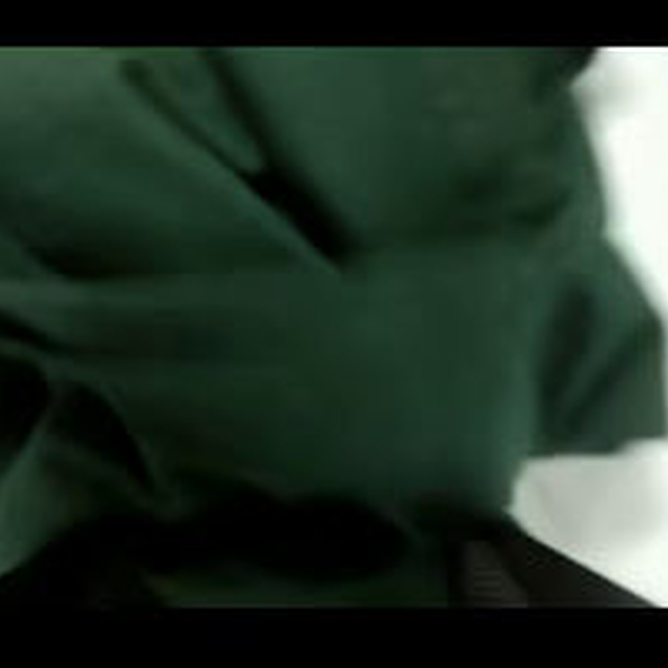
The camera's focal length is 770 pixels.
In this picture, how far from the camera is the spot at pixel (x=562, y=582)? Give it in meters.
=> 0.142 meters
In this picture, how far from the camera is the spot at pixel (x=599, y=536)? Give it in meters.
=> 0.201 meters
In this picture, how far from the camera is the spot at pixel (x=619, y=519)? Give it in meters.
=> 0.200 meters
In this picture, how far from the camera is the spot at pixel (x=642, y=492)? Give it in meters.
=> 0.199 meters
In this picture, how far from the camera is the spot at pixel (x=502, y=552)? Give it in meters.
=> 0.159 meters
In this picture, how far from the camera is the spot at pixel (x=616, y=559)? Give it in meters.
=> 0.200 meters
